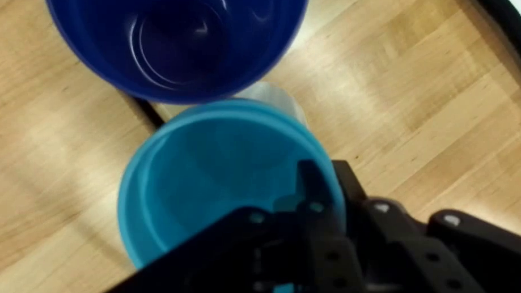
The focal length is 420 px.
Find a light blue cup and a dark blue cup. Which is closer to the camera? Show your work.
Light blue cup: pixel (192, 184), depth ≈ 19.4 cm
Dark blue cup: pixel (177, 13), depth ≈ 27.1 cm
Comparison: 19.4 < 27.1
Closer: light blue cup
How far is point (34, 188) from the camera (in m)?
0.278
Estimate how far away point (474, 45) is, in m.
0.317
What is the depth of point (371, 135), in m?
0.311
